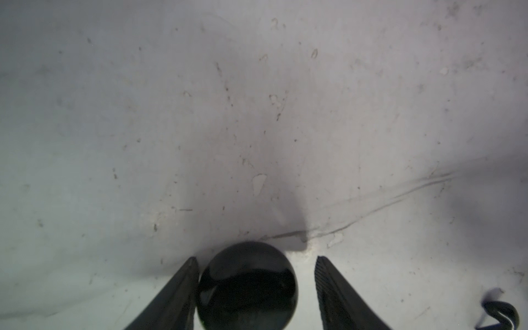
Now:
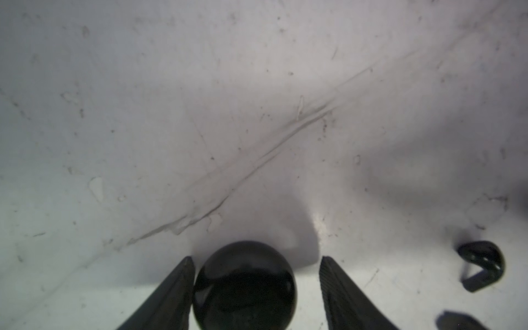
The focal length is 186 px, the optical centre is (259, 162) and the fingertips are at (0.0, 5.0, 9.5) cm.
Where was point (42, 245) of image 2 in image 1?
[185, 220]
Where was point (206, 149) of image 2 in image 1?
[358, 179]
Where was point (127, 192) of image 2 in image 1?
[281, 195]
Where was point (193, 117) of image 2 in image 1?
[360, 150]
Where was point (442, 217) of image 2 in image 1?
[482, 278]
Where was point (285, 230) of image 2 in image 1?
[382, 260]
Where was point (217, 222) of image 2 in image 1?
[337, 240]
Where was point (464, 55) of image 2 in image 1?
out of view
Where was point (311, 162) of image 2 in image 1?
[422, 212]
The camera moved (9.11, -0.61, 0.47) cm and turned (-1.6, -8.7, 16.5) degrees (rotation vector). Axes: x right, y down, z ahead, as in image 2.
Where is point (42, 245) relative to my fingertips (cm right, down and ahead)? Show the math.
Match in image 1: (185, 220)
Lens distortion: small
Without the rotation = (185, 220) rotated by (1.6, 8.7, -16.5) degrees = (234, 226)
Disparity in x = 234 - 42 = 192 px
Pixels from centre = 234 - 259 = -25 px
Depth = (focal length · move right - pixels from centre · move ahead) / disparity = (186 · 9.11 - (-25) · 0.47) / 192 = (1694.46 - (-11.75)) / 192 = 1706.21 / 192 = 8.9 cm
Right of the camera ≈ -10.5 cm
Down from the camera ≈ 3.7 cm
Offset = (right, down, depth) - fingertips = (-10.5, 3.7, 8.9) - (0.0, 5.0, 9.5) = (-10.5, -1.3, -0.6) cm
If I closed now, would that point be between the fingertips? no
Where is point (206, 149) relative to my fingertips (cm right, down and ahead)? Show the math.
Match in image 1: (358, 179)
Lens distortion: small
Without the rotation = (358, 179) rotated by (1.6, 8.7, -16.5) degrees = (397, 139)
Disparity in x = 397 - 206 = 191 px
Pixels from centre = 397 - 259 = 138 px
Depth = (focal length · move right - pixels from centre · move ahead) / disparity = (186 · 9.11 - 138 · 0.47) / 191 = (1694.46 - 64.86) / 191 = 1629.6 / 191 = 8.5 cm
Right of the camera = (x - centre x) · depth / focal length = (206 - 259) · 8.5 / 186 = -2.4 cm
Down from the camera = (y - centre y) · depth / focal length = (149 - 162) · 8.5 / 186 = -0.6 cm
Offset = (right, down, depth) - fingertips = (-2.4, -0.6, 8.5) - (0.0, 5.0, 9.5) = (-2.4, -5.6, -1.0) cm
If I closed now, would that point be between the fingertips? no
